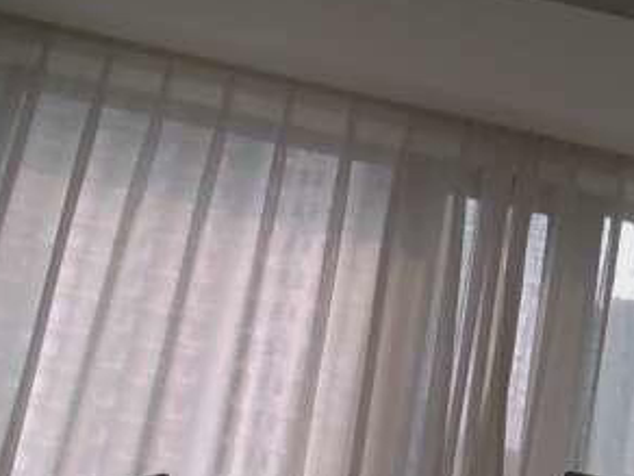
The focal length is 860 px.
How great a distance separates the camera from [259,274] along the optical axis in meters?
2.519

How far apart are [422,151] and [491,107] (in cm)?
29.4

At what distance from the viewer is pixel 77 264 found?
2.462 meters

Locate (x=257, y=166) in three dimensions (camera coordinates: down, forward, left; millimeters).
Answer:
(-213, 2610, 180)

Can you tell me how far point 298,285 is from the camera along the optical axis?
2526 millimetres

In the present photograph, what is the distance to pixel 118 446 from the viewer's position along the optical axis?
2.335 metres

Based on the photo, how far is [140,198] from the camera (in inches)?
99.82

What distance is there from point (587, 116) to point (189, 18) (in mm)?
1115

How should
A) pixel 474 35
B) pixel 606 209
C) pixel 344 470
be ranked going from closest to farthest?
1. pixel 474 35
2. pixel 344 470
3. pixel 606 209

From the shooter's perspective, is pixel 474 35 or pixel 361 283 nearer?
pixel 474 35

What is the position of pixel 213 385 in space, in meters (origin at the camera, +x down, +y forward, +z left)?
(0.421, 2.415, 0.293)

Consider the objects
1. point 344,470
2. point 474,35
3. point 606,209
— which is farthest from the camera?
point 606,209

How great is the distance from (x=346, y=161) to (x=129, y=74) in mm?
710

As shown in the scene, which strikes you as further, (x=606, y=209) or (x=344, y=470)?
(x=606, y=209)

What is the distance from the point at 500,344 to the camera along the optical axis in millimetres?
2553

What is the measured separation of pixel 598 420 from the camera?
2.557m

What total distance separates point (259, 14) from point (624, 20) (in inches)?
34.49

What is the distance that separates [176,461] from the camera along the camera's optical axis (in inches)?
91.43

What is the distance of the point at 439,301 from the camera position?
256.9 centimetres

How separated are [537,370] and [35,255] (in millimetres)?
1518

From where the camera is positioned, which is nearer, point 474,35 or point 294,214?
point 474,35

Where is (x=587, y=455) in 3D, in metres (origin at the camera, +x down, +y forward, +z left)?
(0.647, 2.499, -0.804)

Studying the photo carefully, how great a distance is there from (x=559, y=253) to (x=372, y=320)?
0.651 meters
